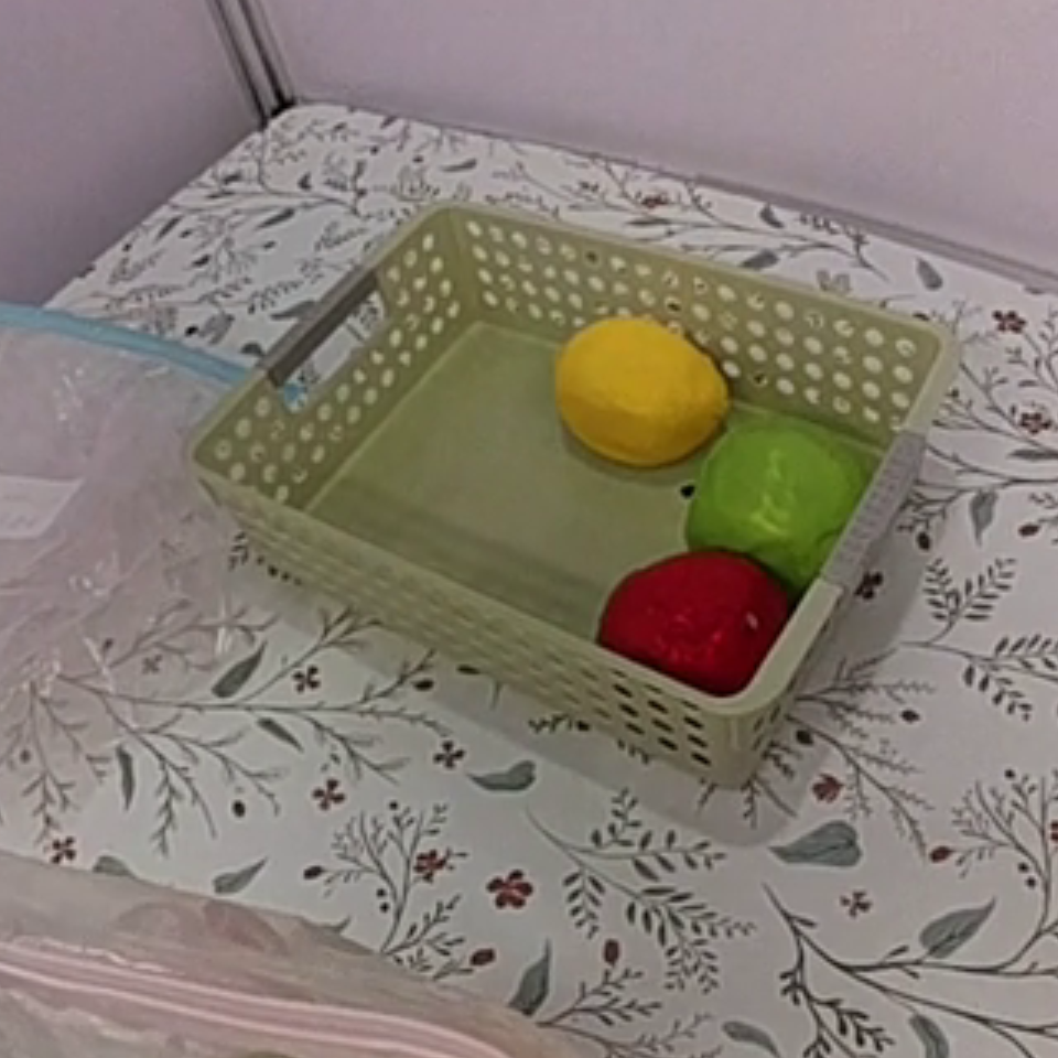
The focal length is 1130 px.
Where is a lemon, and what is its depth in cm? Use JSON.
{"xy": [643, 398], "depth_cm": 50.2}
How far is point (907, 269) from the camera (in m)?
0.602
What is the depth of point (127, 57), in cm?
79.4
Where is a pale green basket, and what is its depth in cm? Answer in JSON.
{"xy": [391, 457], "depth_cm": 58.0}
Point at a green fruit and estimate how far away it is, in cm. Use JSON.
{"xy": [781, 484], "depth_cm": 43.3}
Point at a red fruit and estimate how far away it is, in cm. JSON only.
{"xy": [702, 616], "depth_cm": 39.9}
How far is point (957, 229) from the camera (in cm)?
61.0
